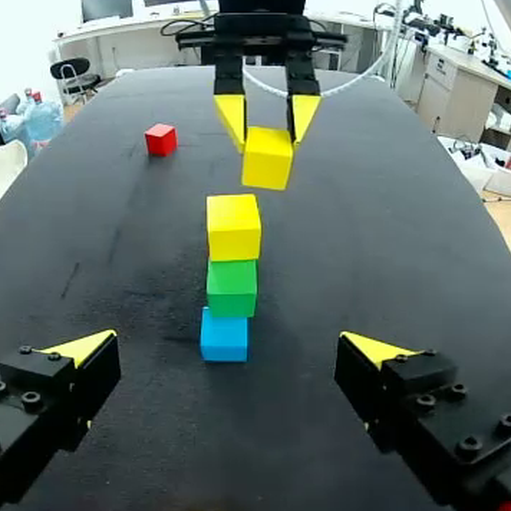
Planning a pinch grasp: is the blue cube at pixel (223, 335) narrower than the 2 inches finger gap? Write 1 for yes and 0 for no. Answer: 1
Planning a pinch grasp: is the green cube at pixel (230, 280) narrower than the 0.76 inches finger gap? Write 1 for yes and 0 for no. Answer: 0
